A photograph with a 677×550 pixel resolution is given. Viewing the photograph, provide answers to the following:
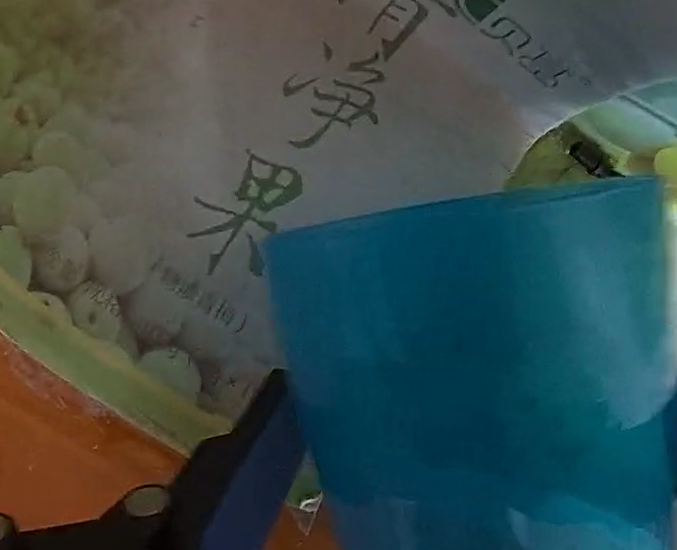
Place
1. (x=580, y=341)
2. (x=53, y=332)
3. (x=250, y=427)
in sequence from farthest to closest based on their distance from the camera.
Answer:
(x=53, y=332) → (x=250, y=427) → (x=580, y=341)

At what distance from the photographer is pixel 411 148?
127mm

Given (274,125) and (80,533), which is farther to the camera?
(274,125)

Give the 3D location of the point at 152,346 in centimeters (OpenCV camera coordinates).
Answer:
(-4.0, 1.5, 12.2)

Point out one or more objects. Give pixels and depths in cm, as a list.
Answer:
- grape-printed cardboard (253, 40): 11.9 cm

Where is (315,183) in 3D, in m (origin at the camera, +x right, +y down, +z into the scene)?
(-0.005, -0.019, 0.124)

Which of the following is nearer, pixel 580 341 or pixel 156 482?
pixel 580 341

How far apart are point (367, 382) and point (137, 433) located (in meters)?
0.068

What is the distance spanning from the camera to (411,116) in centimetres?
12.6

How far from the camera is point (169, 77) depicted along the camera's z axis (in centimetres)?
11.7

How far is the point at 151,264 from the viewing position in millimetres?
120

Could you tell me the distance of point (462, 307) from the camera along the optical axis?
71 mm

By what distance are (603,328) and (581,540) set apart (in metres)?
0.033

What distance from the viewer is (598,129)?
0.412 ft

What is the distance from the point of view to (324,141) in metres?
0.124

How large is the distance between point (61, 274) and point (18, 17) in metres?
0.056

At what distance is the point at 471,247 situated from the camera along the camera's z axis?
7.0 centimetres

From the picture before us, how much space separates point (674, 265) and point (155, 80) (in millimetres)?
137
